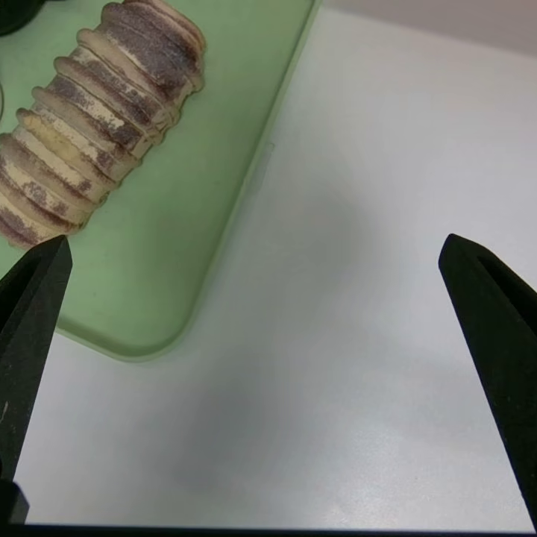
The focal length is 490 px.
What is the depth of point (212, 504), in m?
0.250
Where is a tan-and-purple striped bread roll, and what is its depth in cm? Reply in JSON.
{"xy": [104, 112], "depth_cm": 24.5}
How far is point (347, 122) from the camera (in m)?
0.263
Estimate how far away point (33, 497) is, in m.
0.268
